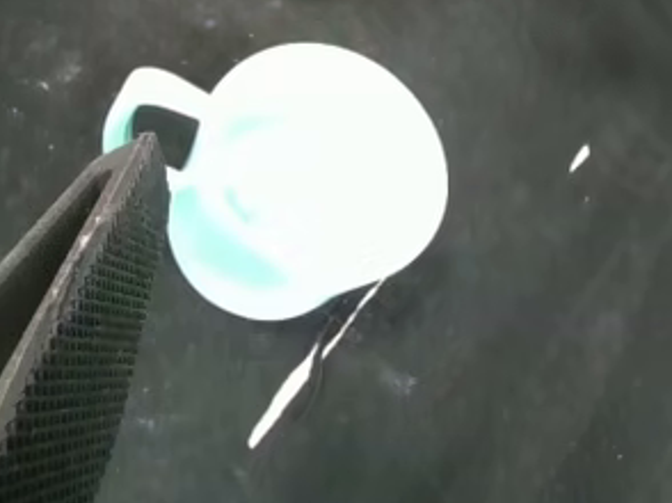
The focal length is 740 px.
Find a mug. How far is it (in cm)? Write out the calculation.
Position in the image: (302, 177)
Opposite edges: (229, 73), (362, 284)
Size in the image = √((362 − 229)² + (284 − 73)²) = 249 px
Actual size ≈ 7.4 cm
Distance from the camera = focal length × actual size ÷ size in the image = 740 × 7.4 ÷ 249 = 22.0 cm
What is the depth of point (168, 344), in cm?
27.7
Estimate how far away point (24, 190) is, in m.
0.275
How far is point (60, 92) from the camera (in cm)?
29.3
